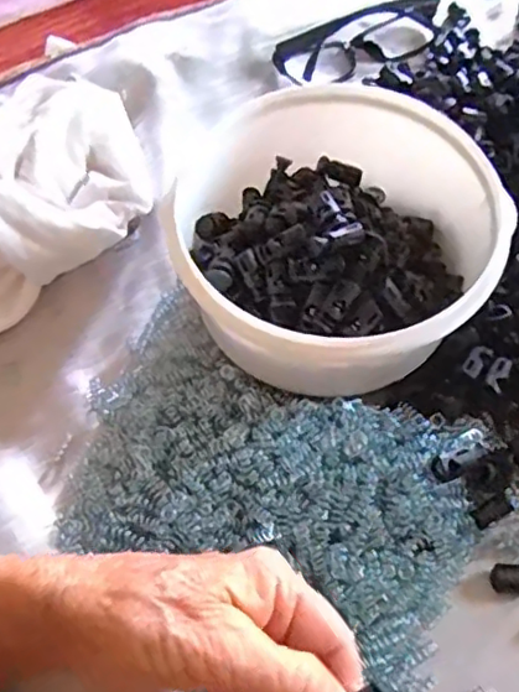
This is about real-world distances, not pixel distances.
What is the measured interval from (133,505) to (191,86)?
1.005 ft

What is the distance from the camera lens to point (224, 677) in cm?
22.5

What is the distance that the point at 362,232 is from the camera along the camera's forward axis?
348 millimetres

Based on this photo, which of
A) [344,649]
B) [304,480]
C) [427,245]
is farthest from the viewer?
[427,245]

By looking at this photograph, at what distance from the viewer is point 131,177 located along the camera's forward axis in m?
0.420

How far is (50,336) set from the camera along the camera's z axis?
15.73 inches

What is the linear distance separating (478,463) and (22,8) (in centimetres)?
49.6

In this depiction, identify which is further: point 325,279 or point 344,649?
point 325,279

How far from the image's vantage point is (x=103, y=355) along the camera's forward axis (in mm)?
394

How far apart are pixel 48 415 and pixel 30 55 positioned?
0.310 m

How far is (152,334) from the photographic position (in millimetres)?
400

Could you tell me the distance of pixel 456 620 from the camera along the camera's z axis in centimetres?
32.9

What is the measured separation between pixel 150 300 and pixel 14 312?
0.078m

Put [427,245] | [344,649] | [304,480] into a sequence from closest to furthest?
1. [344,649]
2. [304,480]
3. [427,245]

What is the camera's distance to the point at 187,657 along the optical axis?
22.6 cm

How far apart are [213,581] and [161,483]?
0.102 meters

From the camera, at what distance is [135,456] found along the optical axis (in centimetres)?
34.9

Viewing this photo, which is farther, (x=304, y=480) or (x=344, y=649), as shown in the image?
(x=304, y=480)

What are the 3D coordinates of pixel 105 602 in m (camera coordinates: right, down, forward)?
(-0.054, 0.090, 0.235)

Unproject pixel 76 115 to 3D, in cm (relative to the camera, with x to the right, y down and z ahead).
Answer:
(-10.6, -13.0, 40.8)

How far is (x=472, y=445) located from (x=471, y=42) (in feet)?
1.115

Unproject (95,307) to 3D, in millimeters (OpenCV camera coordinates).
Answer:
(-98, -21, 416)
